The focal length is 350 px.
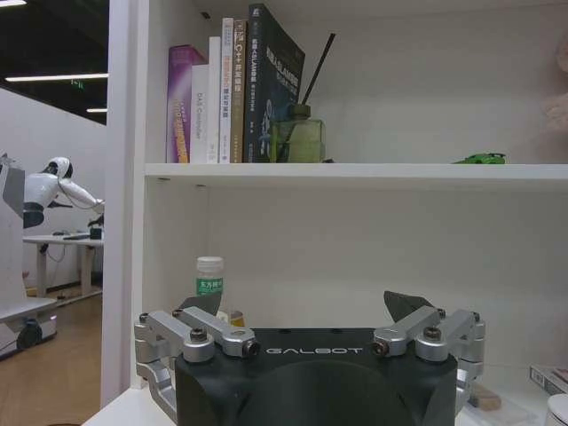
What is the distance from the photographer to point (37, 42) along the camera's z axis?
6.023m

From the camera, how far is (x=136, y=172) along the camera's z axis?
0.525 metres

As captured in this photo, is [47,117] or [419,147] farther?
[47,117]

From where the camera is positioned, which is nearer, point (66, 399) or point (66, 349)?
point (66, 399)

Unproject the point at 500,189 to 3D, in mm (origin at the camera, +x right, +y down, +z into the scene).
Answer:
(366, -46, 586)

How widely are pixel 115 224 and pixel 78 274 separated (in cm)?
413.8

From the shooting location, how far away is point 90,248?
3738mm

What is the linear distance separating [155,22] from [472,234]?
2.154ft

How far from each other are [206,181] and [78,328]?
9.506 ft

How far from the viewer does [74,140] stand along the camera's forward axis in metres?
4.310

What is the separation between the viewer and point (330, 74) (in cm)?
70.4

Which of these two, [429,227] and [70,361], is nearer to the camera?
[429,227]

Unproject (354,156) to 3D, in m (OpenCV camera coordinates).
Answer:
(0.141, -0.120, 0.697)

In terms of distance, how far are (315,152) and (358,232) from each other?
0.656 ft

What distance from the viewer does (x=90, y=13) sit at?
4499 millimetres

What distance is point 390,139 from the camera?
0.683m

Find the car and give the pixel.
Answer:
(479, 159)

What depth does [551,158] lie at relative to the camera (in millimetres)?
630
